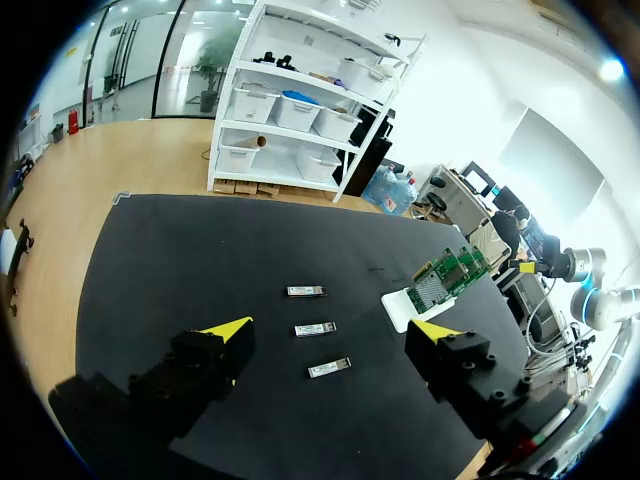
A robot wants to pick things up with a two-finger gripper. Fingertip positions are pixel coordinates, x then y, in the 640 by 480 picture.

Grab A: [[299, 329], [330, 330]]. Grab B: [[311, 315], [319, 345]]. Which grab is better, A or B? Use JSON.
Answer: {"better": "B", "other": "too_narrow"}

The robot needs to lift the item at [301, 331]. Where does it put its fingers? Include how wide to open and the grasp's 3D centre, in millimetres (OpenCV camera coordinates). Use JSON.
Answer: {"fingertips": [[311, 319], [317, 341]], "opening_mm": 35, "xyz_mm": [-22, 122, 281]}

